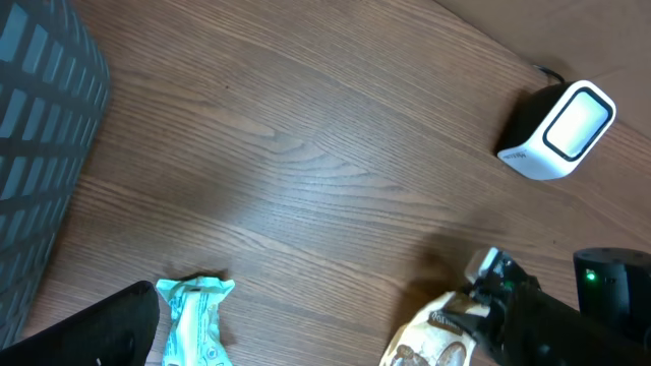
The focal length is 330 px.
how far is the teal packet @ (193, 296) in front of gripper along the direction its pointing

18.3 cm

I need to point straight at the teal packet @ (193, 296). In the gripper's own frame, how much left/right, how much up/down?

left 13.8 cm, down 18.2 cm

